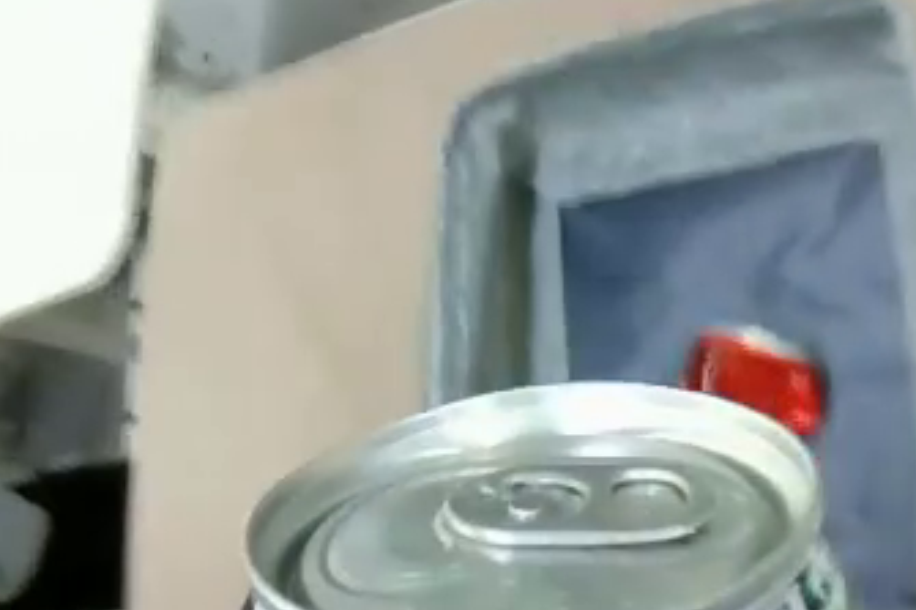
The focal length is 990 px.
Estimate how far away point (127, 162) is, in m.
0.740
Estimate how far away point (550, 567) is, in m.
0.100
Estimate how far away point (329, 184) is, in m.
0.589
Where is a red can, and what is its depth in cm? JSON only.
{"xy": [739, 365], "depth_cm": 40.2}
